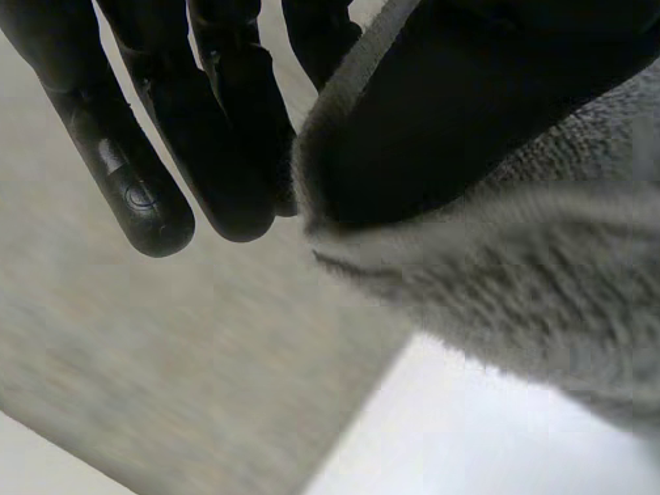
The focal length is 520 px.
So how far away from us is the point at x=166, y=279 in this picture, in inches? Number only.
27
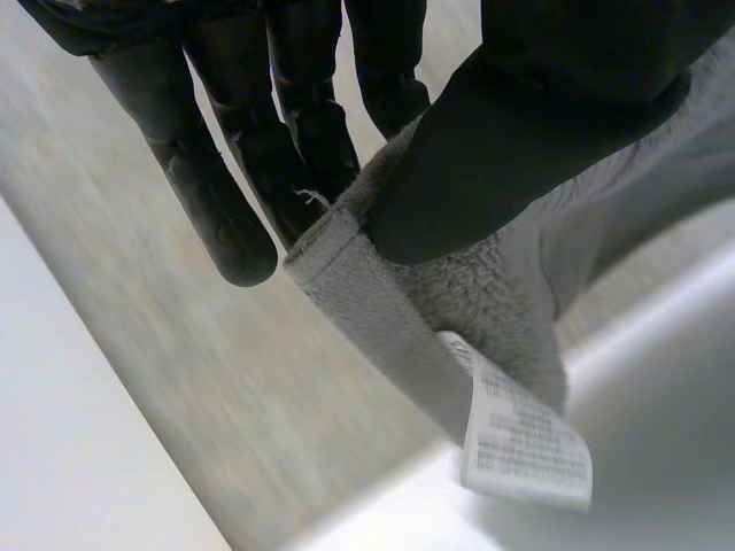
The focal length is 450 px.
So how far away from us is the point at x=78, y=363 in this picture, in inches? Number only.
21
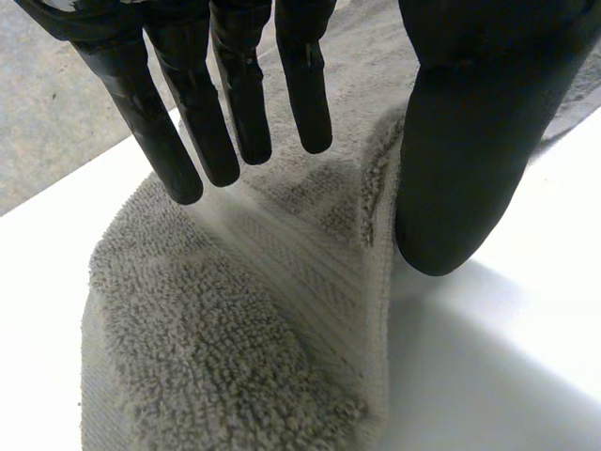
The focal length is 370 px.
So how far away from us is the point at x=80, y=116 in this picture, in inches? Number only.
22
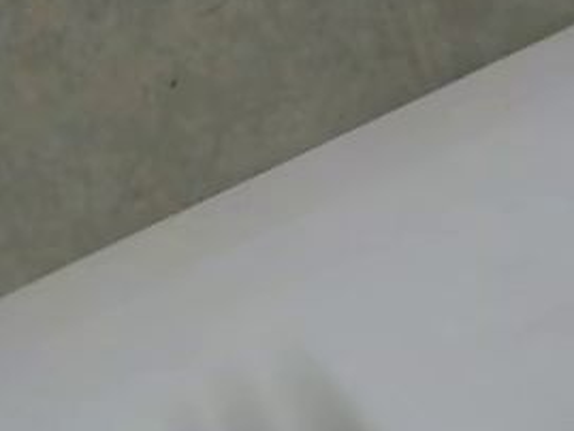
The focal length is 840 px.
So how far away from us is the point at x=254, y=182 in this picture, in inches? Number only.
28
